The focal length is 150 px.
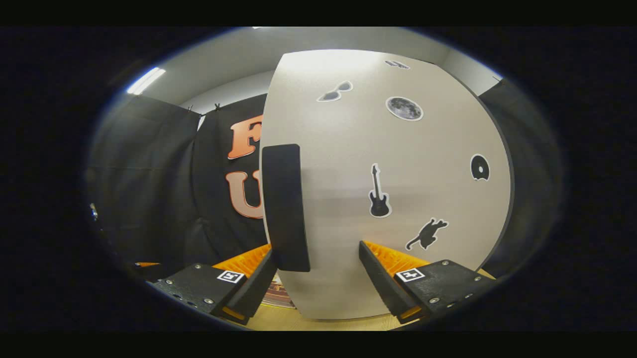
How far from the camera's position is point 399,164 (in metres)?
0.148

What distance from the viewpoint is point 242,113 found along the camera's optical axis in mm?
586

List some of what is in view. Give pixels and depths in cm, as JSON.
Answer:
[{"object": "black vertical handle", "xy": [286, 209], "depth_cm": 12.8}]

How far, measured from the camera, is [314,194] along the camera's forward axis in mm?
161

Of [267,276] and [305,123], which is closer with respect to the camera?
[267,276]

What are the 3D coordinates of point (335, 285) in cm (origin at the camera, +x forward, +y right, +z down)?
(16.1, 2.3, 14.4)

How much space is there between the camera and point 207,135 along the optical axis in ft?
1.748

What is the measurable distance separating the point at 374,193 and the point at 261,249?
133 millimetres

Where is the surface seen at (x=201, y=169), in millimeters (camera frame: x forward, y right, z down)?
(550, -572, -120)

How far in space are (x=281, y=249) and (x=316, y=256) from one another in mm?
53

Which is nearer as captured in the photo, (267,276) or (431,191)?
(267,276)

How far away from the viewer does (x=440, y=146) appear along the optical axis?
137mm

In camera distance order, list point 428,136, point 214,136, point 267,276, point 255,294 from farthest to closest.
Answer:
point 214,136
point 428,136
point 267,276
point 255,294

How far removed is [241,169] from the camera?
0.627 m

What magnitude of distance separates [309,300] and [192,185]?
740mm

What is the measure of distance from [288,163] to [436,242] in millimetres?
212

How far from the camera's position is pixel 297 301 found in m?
0.170

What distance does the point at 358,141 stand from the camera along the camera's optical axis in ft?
0.506
